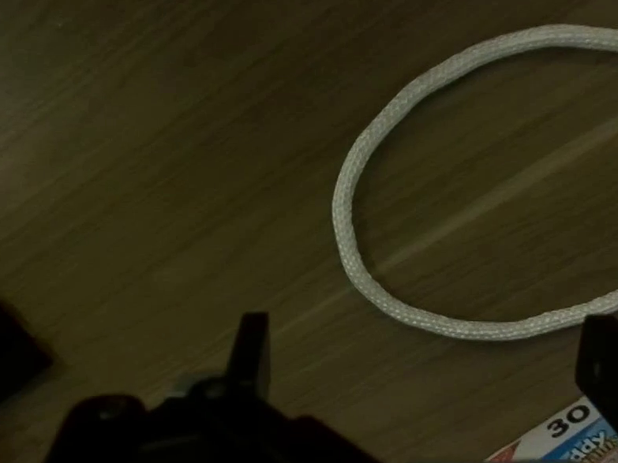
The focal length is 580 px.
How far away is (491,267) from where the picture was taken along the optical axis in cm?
41.1

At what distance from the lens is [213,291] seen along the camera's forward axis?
415 mm

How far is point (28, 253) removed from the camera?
41.3 centimetres

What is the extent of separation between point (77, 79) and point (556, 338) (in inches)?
15.04

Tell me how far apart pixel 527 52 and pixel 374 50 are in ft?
0.334

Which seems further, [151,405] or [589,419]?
[151,405]

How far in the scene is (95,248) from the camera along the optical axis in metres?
0.411

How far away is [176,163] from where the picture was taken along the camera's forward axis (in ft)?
1.317

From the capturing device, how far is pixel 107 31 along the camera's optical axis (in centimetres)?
38.9

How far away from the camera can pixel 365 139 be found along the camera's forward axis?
0.384m

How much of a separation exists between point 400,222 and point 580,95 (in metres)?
0.147

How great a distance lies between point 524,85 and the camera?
391 mm

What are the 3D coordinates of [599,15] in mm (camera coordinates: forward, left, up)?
(386, -192, 143)

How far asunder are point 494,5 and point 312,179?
16.5cm

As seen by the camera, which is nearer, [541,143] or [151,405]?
[541,143]

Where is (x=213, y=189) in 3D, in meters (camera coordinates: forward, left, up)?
(0.404, 0.066, 0.029)

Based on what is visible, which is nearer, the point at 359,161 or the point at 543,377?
the point at 359,161

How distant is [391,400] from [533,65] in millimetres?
257

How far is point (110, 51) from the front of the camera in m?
0.391

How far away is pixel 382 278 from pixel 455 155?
0.326 ft

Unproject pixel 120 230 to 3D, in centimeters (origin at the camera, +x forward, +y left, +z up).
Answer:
(40.9, 13.3, 0.0)
